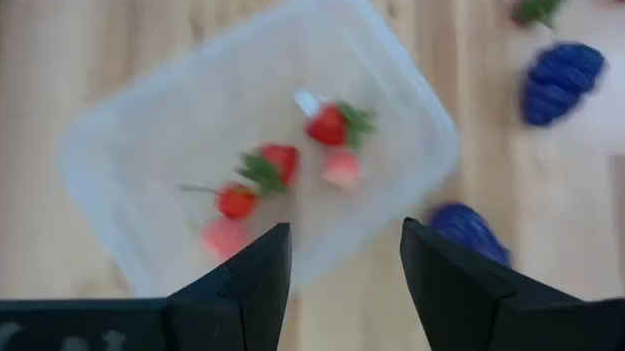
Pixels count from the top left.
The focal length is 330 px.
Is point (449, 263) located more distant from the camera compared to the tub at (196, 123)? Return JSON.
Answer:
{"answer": false}
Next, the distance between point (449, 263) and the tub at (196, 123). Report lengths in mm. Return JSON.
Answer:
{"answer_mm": 212}
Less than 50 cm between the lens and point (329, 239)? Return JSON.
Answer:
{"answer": true}
